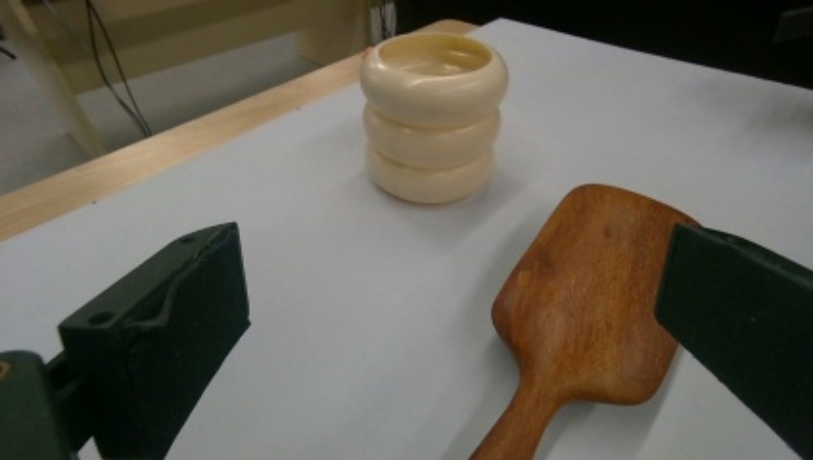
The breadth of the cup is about 97 millimeters.
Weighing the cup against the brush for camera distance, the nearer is the brush.
